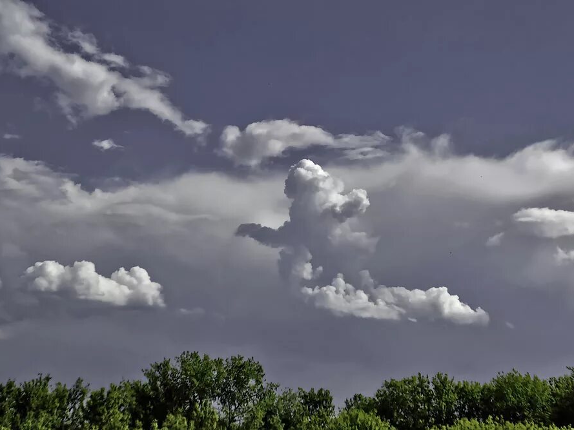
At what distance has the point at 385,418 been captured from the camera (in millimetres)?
74332

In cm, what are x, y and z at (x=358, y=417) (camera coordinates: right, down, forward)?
(787, 2250, 6165)

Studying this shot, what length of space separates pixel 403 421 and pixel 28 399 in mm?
49054

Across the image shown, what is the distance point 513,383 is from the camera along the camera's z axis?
69.1 meters

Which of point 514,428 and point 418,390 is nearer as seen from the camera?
point 514,428

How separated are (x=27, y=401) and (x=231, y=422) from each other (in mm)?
26881

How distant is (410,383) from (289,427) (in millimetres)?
17693

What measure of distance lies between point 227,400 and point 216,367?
4.56 m

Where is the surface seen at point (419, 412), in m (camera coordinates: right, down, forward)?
(17.25, 25.80, 72.49)

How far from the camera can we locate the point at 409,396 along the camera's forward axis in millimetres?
73503

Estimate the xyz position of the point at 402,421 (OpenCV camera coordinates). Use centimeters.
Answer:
(1507, 2700, 7257)

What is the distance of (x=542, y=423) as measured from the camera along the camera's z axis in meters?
59.9

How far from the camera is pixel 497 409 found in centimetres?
6925

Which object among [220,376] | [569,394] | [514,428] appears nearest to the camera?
[514,428]

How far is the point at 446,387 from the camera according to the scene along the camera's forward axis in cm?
7322

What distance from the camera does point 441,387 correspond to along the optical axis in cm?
7341

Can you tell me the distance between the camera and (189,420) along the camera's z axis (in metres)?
72.6

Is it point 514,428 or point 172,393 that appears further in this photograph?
point 172,393

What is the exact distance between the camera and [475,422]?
5056cm

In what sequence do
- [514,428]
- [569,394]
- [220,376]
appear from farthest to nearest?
[220,376], [569,394], [514,428]

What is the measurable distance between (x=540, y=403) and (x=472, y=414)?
8481 mm

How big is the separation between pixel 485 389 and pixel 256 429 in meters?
29.8
